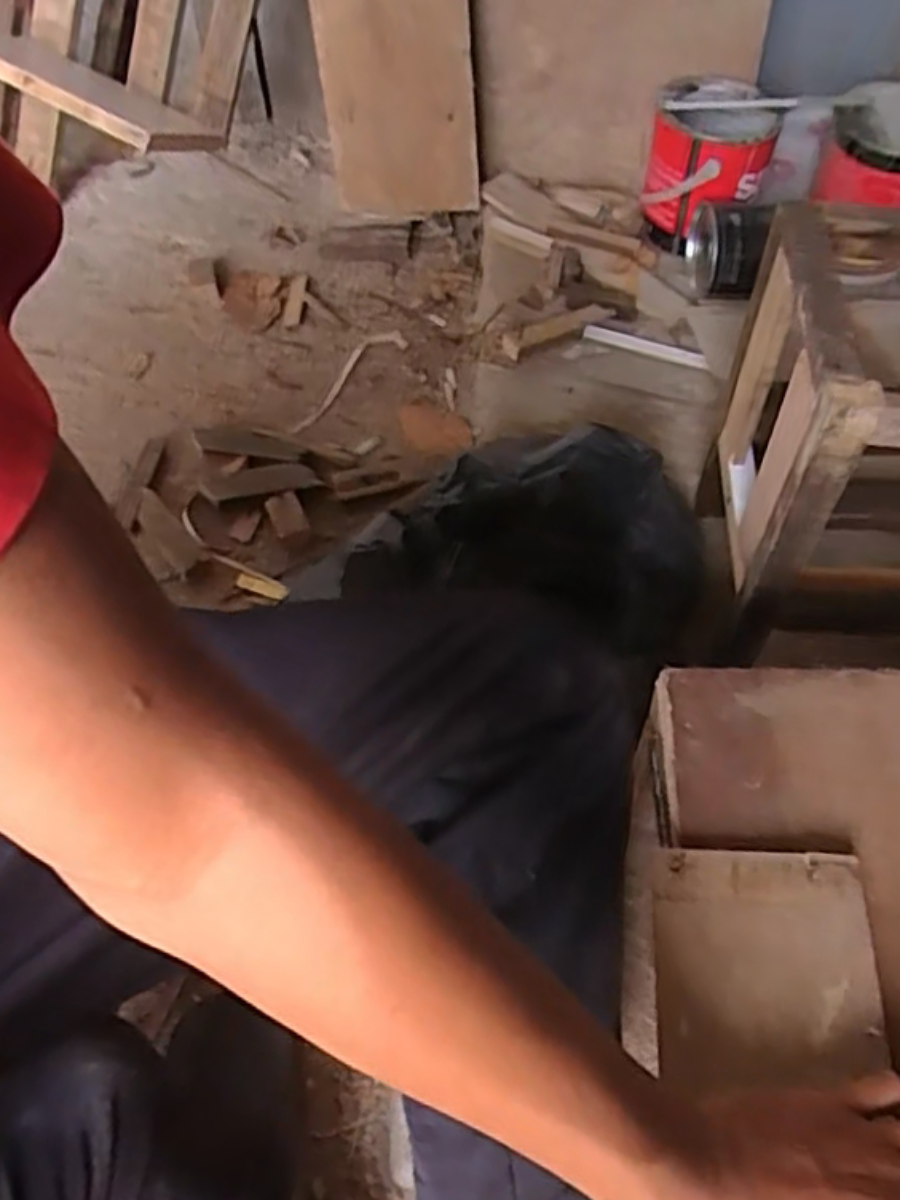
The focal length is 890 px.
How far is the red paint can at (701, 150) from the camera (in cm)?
112.8
